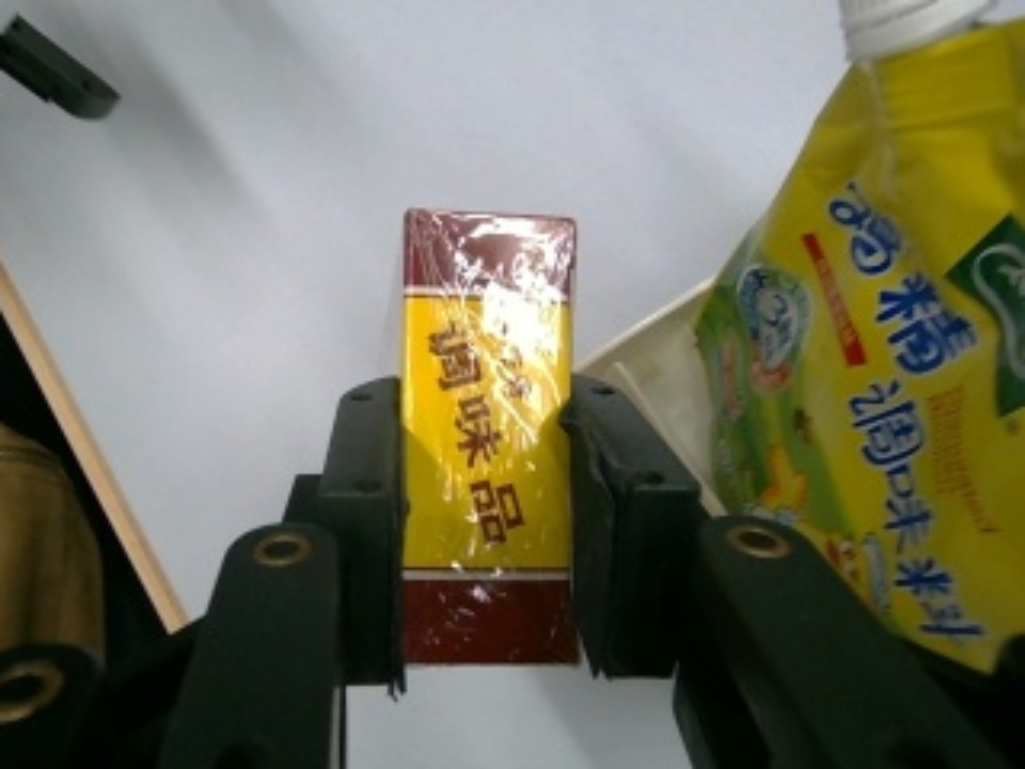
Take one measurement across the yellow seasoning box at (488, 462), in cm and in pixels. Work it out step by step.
Actual span ≈ 6.5 cm
Edges: (488, 216), (488, 661)
Apparent span = 661 - 216 = 445 px
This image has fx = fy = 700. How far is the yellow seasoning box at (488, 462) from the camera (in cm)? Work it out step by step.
Depth = focal length × actual span / apparent span = 700 × 6.5 / 445 = 10.2 cm
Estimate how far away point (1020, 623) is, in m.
0.129
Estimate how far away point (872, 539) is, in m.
0.167
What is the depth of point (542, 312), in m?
0.106
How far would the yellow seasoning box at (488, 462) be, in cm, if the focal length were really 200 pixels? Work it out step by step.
Depth = focal length × actual span / apparent span = 200 × 6.5 / 445 = 2.9 cm
